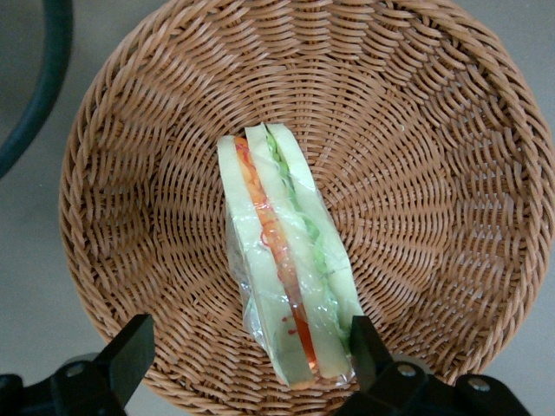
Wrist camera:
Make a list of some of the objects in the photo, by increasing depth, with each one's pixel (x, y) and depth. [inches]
wrapped sandwich: [290, 263], 6.1 in
brown wicker basket: [429, 152], 9.0 in

